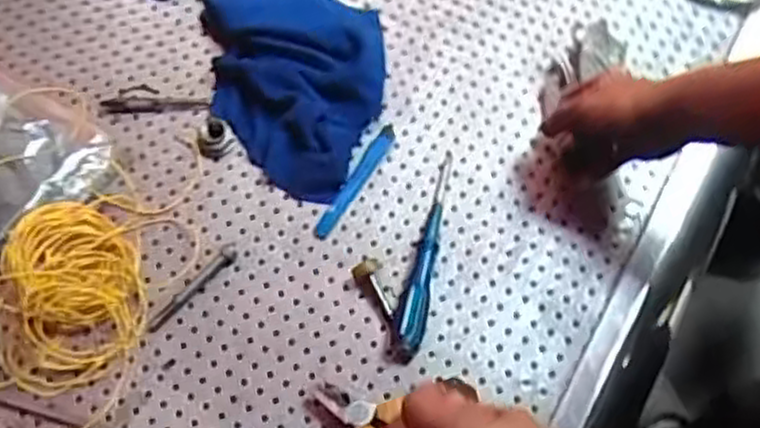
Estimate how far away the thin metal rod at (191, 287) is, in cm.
69.8
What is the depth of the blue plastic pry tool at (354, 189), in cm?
73.3
